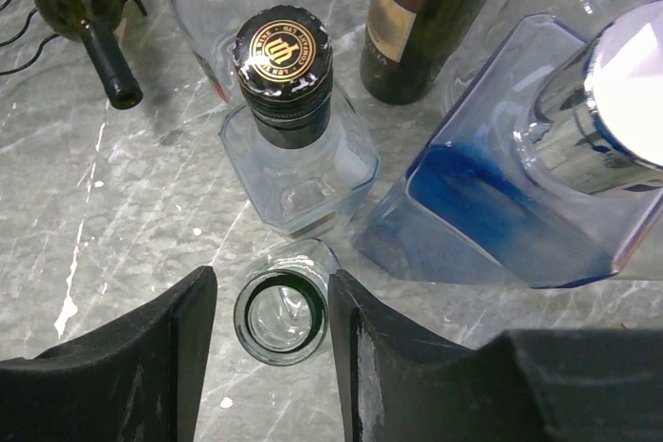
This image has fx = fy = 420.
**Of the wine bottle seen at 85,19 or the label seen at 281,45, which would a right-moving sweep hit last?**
The label.

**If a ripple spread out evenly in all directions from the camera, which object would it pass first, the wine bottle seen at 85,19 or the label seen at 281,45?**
The label.

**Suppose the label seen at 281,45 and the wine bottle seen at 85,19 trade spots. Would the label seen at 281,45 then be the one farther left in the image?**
Yes.

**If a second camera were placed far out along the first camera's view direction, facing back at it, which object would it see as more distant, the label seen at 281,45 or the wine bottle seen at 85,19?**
The label.

